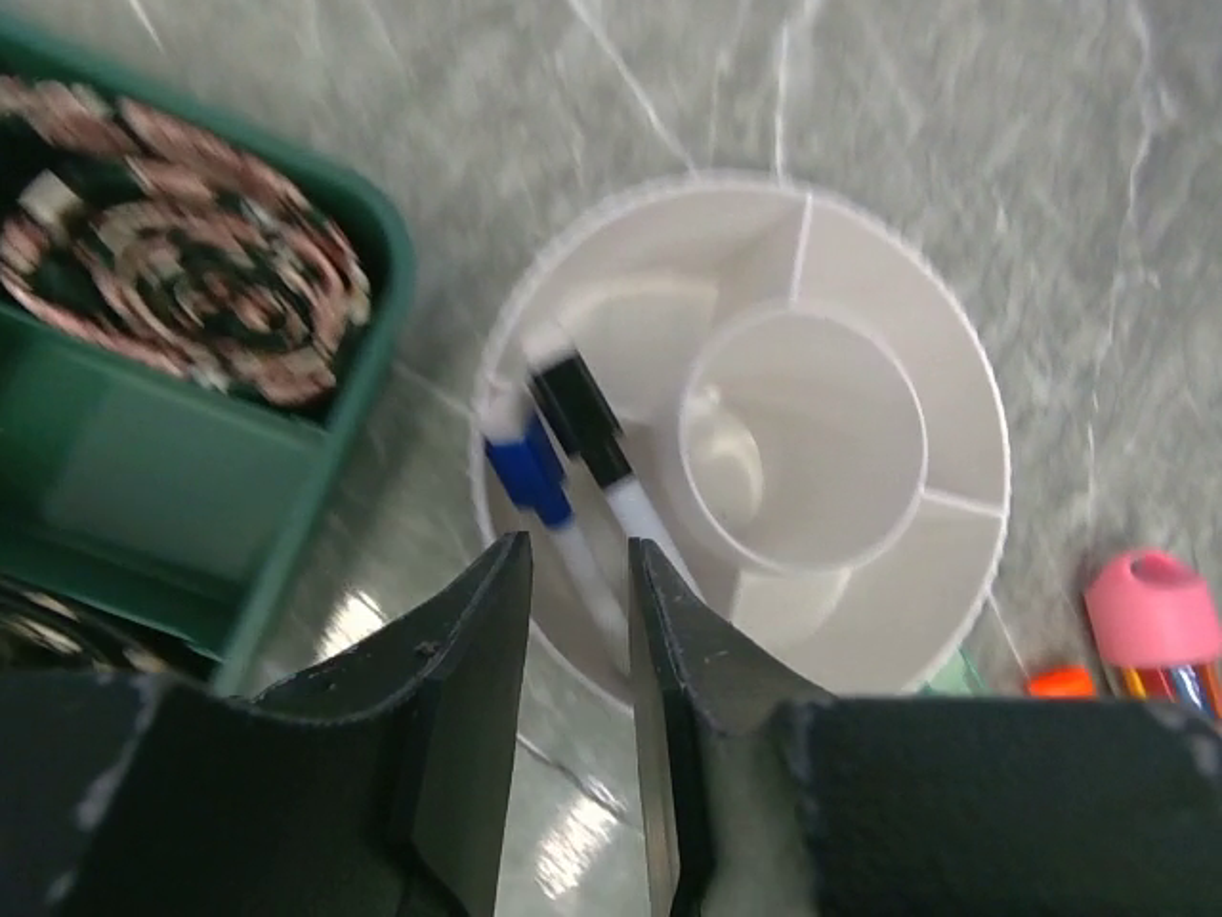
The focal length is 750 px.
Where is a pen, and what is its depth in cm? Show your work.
Pixel: (524, 459)
Edges: (494, 397), (625, 673)
Size in pixels = sqrt((625 - 494)^2 + (673 - 397)^2) = 306 px
Real size: about 7.9 cm
Depth = focal length * real size / size in pixels = 750 * 7.9 / 306 = 19.4 cm
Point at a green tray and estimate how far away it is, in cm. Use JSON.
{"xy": [163, 501], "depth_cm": 24.6}
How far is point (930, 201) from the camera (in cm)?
32.7
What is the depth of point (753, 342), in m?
0.180
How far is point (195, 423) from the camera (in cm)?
25.1
